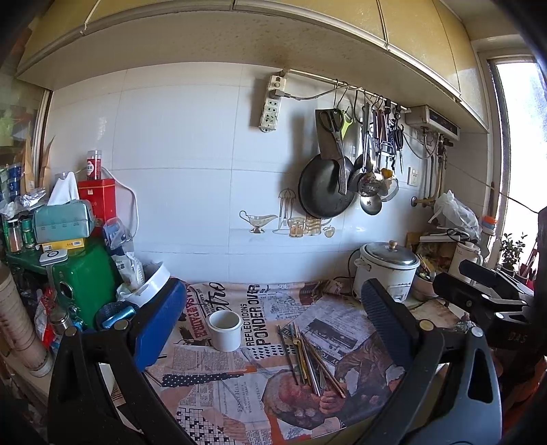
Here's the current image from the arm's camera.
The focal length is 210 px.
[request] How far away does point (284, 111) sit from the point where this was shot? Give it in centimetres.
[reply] 66.3
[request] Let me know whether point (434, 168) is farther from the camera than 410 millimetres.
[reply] Yes
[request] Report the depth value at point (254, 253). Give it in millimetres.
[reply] 764
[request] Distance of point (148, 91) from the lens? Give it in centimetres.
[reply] 53.3
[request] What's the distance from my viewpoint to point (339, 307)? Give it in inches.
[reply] 28.9
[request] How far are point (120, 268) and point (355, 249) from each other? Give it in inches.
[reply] 35.2
